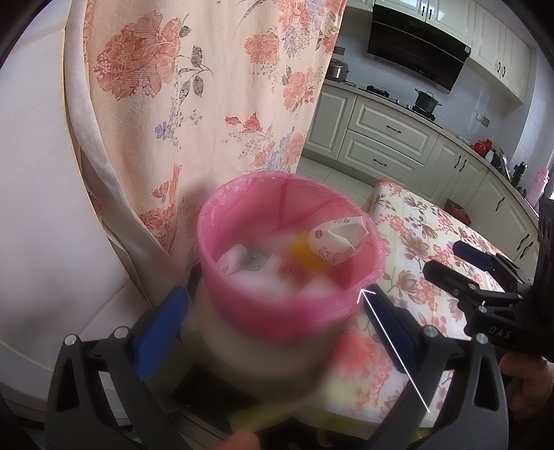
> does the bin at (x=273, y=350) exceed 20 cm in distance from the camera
Yes.
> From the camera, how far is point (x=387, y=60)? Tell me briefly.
Close to 139 cm.
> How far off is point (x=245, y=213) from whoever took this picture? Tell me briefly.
I'd say 37 cm.
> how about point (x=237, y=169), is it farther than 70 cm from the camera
No.
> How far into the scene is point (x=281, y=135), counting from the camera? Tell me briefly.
It's about 54 cm away.
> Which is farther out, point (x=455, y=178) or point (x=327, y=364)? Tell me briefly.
Point (x=455, y=178) lies farther out.
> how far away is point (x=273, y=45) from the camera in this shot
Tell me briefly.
I'd say 28 cm.
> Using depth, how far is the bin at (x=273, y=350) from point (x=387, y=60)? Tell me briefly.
241 cm
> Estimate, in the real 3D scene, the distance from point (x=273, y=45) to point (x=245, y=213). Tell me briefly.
About 32 cm.
